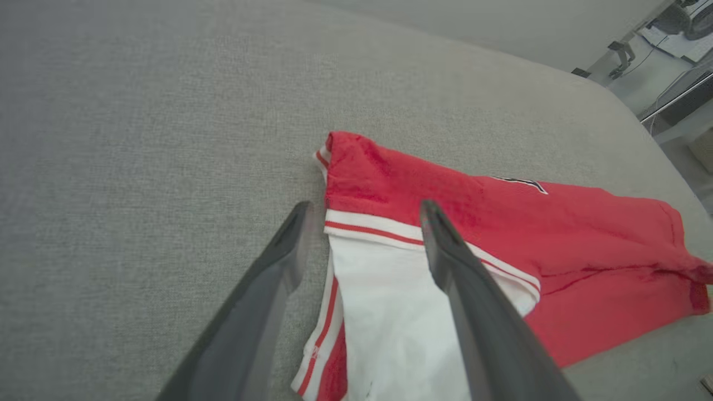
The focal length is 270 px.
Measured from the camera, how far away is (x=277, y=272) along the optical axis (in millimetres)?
73

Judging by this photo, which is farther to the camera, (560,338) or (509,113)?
(509,113)

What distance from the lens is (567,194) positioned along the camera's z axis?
260 millimetres

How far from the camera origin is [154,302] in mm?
144

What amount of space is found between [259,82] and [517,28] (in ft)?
2.172

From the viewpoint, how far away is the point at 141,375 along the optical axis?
130mm

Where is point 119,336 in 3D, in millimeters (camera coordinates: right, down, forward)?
(-122, 75, 133)

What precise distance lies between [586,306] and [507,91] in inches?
10.44

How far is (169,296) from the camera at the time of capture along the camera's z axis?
5.79 inches

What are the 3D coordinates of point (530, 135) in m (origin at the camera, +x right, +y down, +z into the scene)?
(0.204, -0.065, 0.316)

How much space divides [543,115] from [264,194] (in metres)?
0.369

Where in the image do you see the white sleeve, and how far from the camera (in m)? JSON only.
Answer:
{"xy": [390, 312], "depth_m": 0.159}

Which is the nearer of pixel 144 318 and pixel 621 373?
pixel 144 318

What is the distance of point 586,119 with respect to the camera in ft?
1.310

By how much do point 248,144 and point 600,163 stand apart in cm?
42.2

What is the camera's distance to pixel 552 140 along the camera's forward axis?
32.7 cm

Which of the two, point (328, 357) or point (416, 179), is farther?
point (416, 179)

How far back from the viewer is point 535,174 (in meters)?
0.283
